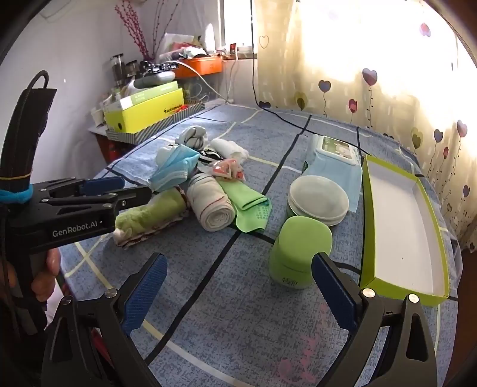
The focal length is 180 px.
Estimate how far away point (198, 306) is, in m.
0.16
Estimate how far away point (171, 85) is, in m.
0.53
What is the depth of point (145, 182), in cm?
30.4
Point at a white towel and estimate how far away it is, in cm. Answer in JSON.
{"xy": [214, 211], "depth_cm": 20.2}
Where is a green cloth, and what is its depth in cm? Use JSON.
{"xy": [252, 207], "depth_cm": 24.3}
